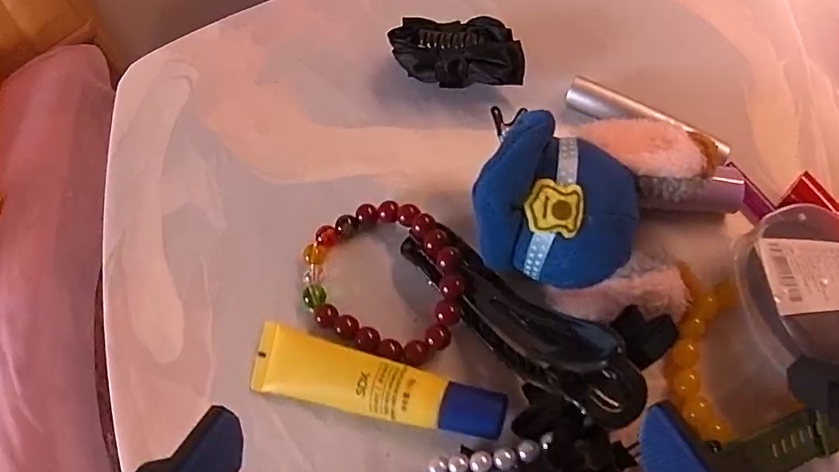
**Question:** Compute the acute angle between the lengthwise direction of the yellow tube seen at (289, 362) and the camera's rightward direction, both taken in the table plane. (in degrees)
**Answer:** 13°.

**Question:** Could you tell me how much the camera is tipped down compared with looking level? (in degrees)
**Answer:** 62°.

